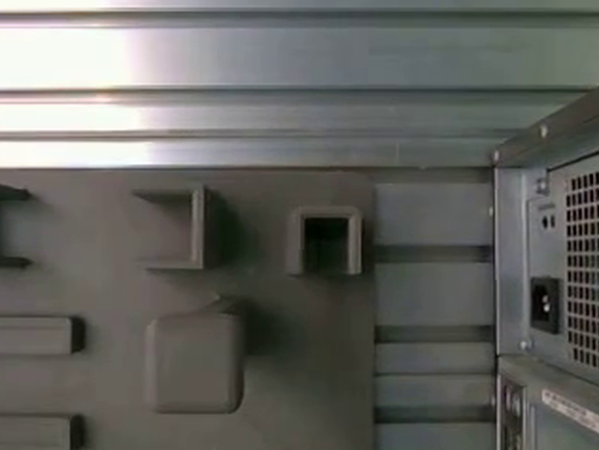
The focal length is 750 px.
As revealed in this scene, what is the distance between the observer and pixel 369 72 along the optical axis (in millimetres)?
380

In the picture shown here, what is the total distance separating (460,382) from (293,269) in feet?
0.360

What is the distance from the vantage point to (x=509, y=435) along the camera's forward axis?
0.342 meters

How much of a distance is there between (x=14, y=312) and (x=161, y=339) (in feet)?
0.561

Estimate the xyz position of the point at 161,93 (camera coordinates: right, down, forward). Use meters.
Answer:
(-0.070, -0.066, 0.380)

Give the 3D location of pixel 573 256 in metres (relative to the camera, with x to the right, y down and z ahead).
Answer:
(0.110, 0.013, 0.300)

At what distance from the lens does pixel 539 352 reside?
341mm

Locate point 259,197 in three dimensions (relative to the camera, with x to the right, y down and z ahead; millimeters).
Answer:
(-19, -13, 371)

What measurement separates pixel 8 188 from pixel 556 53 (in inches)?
10.96

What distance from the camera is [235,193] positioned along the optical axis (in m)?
0.372

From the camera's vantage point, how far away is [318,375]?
0.367 m

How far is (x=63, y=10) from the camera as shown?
383mm

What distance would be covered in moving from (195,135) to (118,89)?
1.80 inches

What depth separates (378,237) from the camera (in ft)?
1.235

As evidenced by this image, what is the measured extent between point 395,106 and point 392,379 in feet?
0.448

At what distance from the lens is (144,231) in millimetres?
369

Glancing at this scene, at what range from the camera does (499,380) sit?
358 millimetres

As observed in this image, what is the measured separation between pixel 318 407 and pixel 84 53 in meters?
0.213
